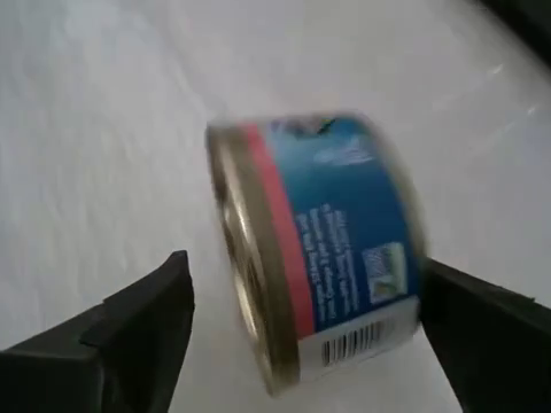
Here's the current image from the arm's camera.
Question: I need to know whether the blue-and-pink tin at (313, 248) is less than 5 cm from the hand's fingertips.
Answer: yes

